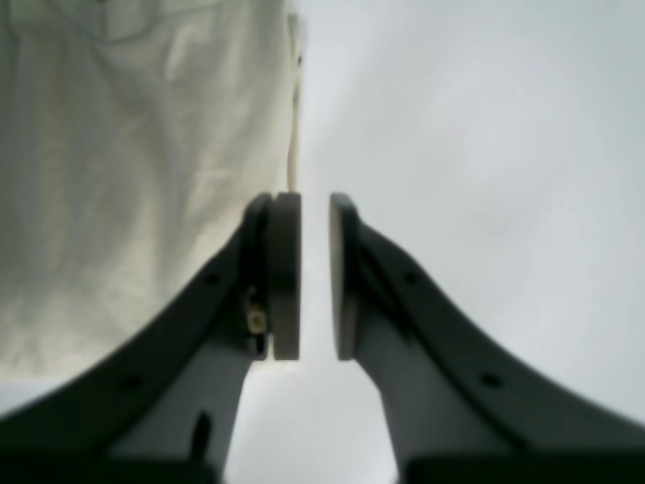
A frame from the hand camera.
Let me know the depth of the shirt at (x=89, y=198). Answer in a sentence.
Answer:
Looking through the camera, the shirt at (x=89, y=198) is about 0.195 m away.
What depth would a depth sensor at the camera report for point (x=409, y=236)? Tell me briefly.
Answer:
The distance from the camera to point (x=409, y=236) is 0.243 m.
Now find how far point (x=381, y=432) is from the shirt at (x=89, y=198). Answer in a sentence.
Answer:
In the real scene, the shirt at (x=89, y=198) and point (x=381, y=432) are separated by 0.205 m, point to point.
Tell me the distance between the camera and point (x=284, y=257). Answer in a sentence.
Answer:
The distance from the camera to point (x=284, y=257) comes out to 0.087 m.
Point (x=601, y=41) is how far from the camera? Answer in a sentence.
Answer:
From the viewpoint of this photo, point (x=601, y=41) is 0.270 m away.
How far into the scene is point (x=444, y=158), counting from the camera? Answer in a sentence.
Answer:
Relative to the camera, point (x=444, y=158) sits at a depth of 0.248 m.
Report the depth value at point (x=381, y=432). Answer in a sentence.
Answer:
The estimated depth of point (x=381, y=432) from the camera is 0.231 m.
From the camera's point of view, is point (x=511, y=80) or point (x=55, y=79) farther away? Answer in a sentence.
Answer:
Comparing point (x=511, y=80) and point (x=55, y=79), the more distant object is point (x=511, y=80).
